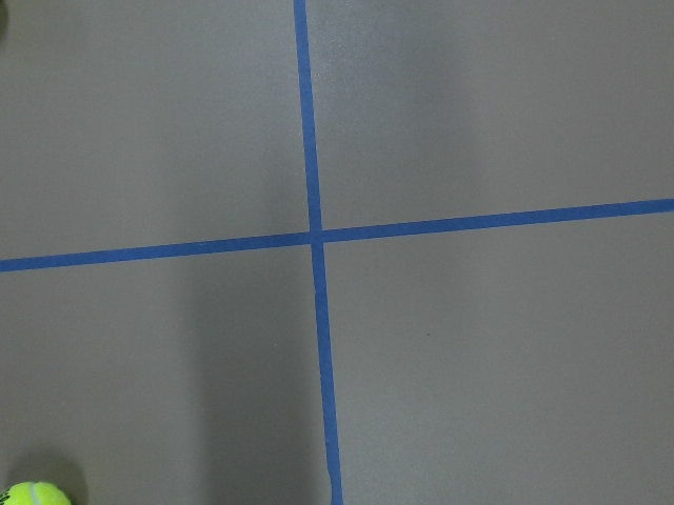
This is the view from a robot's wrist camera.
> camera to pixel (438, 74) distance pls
40 cm.
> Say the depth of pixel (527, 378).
37 cm.
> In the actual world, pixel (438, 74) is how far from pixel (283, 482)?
35 cm.
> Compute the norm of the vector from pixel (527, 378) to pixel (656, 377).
10 cm.
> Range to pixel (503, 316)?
38 cm.
